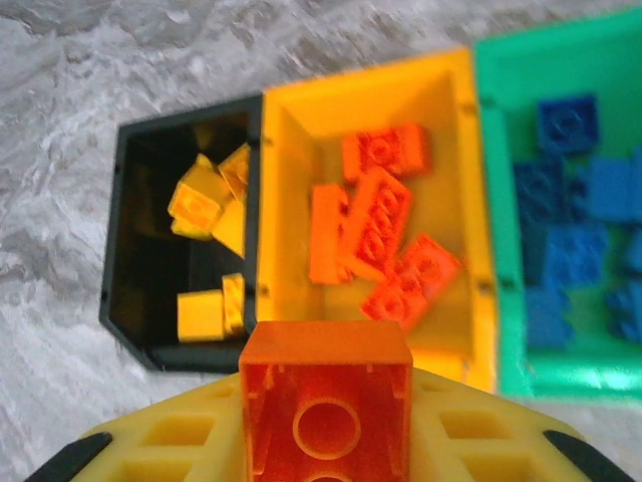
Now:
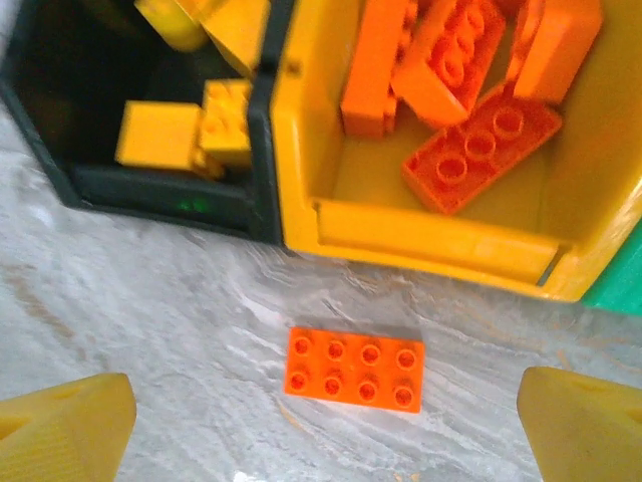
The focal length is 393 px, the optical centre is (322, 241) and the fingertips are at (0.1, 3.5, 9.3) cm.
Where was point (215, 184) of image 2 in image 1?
[240, 346]
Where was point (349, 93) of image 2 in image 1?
[312, 269]
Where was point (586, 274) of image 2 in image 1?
[484, 377]
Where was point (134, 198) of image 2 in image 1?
[193, 363]
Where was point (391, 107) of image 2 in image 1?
[342, 272]
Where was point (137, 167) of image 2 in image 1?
[191, 342]
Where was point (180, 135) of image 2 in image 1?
[213, 316]
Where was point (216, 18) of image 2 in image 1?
[219, 226]
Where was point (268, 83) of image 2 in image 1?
[251, 304]
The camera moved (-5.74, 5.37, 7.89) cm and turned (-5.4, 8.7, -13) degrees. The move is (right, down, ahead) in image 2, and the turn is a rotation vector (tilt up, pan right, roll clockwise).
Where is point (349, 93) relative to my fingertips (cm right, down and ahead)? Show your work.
Match in image 1: (312, 269)
Lens distortion: small
With the camera's turn undone = (312, 269) rotated by (5.4, -8.7, 13) degrees = (250, 222)
Parallax in y = 222 - 93 = 129 px
Pixels from centre = 222 - 241 = -19 px
Depth = (focal length · move down - pixels from centre · move ahead) / parallax = (393 · 5.37 - (-19) · 7.89) / 129 = (2110.41 - (-149.91)) / 129 = 2260.32 / 129 = 17.5 cm
Right of the camera = (x - centre x) · depth / focal length = (349 - 322) · 17.5 / 393 = 1.2 cm
Down from the camera = (y - centre y) · depth / focal length = (93 - 241) · 17.5 / 393 = -6.6 cm
Offset = (right, down, depth) - fingertips = (1.2, -6.6, 17.5) - (0.1, 3.5, 9.3) = (1.1, -10.1, 8.2) cm
Would the fingertips close on that exact spot? no
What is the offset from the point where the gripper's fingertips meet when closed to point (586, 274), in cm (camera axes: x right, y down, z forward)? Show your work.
Match in image 1: (484, 377)
Lens distortion: small
With the camera's turn undone = (484, 377) rotated by (5.4, -8.7, 13) degrees = (387, 356)
Parallax in x = 387 - 586 = -199 px
Pixels from centre = 387 - 322 = 65 px
Depth = (focal length · move right - pixels from centre · move ahead) / parallax = (393 · (-5.74) - 65 · 7.89) / (-199) = (-2255.82 - 512.85) / (-199) = -2768.67 / (-199) = 13.9 cm
Right of the camera ≈ 9.5 cm
Down from the camera ≈ 1.2 cm
Offset = (right, down, depth) - fingertips = (9.5, 1.2, 13.9) - (0.1, 3.5, 9.3) = (9.4, -2.3, 4.6) cm
Would the fingertips close on that exact spot? no
